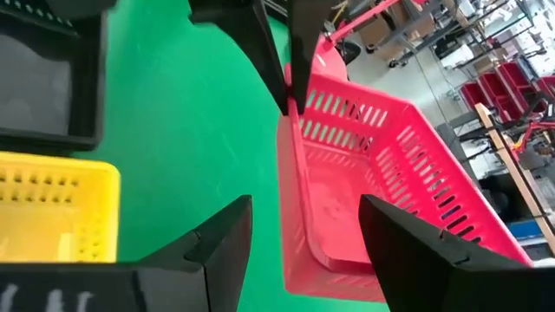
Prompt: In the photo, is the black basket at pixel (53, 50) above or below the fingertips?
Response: In the photo, the black basket at pixel (53, 50) is above the fingertips.

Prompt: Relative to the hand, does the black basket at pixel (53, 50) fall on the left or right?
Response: It's left for the black basket at pixel (53, 50).

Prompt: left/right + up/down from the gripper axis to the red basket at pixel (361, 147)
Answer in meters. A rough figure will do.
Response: To line the gripper up with the red basket at pixel (361, 147) in its own frame, it should move 0.07 m to the right and 0.03 m down.

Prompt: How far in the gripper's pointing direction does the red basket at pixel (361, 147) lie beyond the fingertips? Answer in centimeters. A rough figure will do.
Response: The red basket at pixel (361, 147) is 15 cm ahead.

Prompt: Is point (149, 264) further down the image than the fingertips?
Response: Yes.

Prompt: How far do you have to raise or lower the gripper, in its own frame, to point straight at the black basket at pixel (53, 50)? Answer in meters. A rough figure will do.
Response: The gripper's vertical error to the black basket at pixel (53, 50), expressed in its own frame, is 0.06 m up.

